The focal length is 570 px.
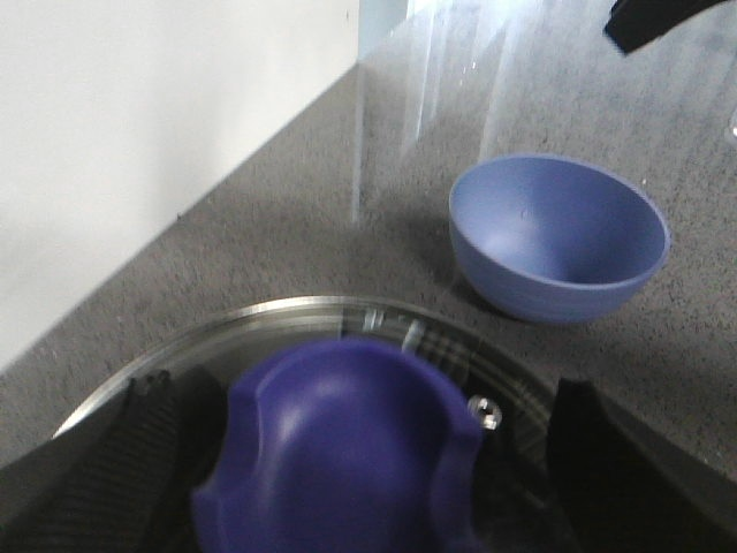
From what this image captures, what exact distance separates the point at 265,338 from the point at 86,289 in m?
0.26

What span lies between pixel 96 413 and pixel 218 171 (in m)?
0.44

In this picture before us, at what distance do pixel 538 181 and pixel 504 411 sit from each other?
11.36 inches

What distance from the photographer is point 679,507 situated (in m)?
0.07

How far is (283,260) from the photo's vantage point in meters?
0.44

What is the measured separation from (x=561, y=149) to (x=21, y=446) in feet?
1.72

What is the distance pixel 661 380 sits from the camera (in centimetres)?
37.7

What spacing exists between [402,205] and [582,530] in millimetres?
415

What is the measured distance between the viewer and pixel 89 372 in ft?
1.17

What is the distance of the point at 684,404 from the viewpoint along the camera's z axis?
0.36 m

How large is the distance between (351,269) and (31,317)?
21.7 cm

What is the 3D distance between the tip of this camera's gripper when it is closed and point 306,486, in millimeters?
25

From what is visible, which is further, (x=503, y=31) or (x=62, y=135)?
(x=503, y=31)

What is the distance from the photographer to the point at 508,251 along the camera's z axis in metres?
0.45

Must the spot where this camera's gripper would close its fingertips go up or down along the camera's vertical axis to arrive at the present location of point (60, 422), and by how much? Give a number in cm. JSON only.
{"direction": "down", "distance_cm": 6.5}

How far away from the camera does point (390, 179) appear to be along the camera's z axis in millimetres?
534

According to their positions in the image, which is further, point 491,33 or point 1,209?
point 491,33

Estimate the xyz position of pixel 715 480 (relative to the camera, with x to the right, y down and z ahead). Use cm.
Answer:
(4.6, 3.0, 7.7)

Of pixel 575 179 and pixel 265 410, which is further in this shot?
pixel 575 179

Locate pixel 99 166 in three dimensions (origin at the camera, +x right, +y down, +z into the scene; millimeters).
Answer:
(-176, -57, 374)

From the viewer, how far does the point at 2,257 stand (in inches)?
12.95

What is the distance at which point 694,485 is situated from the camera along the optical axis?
0.07 meters

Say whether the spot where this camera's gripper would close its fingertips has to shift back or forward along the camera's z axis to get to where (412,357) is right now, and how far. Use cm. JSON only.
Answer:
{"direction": "forward", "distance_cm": 2.7}

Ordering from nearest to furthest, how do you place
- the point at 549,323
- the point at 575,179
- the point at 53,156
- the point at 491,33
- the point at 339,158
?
1. the point at 53,156
2. the point at 549,323
3. the point at 575,179
4. the point at 339,158
5. the point at 491,33

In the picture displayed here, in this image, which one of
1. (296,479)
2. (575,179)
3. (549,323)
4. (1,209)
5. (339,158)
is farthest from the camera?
(339,158)

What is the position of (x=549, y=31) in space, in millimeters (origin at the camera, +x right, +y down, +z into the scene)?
(262, -322, 829)

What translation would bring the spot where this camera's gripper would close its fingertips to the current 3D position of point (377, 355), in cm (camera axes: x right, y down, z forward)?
(0.2, -0.7, 2.7)
